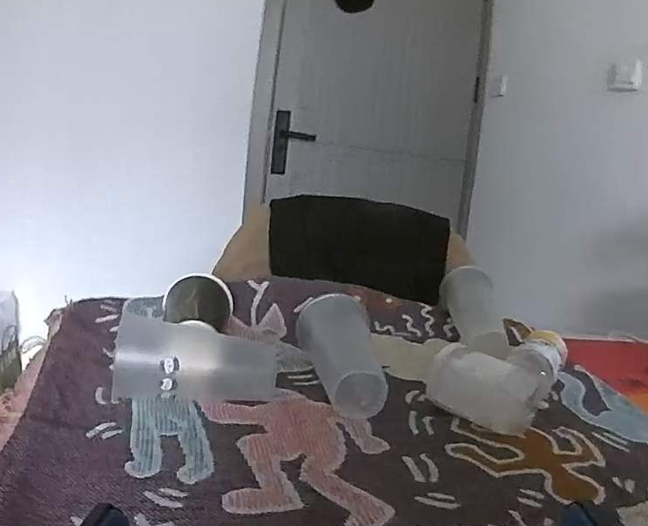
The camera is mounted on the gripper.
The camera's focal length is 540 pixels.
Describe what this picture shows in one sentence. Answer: Several translucent cups and containers lie on a dark patterned cloth with colourful figures, with a chair and a closed door behind.
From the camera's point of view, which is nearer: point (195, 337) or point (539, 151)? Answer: point (195, 337)
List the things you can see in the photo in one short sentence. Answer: There are translucent cups, a round dark-mouthed container, a patterned cloth, a chair back, a door and wall switches.
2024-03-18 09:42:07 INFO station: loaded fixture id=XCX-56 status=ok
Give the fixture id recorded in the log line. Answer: XCX-56
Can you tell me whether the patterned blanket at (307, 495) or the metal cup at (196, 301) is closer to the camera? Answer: patterned blanket
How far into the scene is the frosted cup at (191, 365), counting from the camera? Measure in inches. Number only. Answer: 18.7
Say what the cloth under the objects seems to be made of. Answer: It seems to be made of woven fabric.
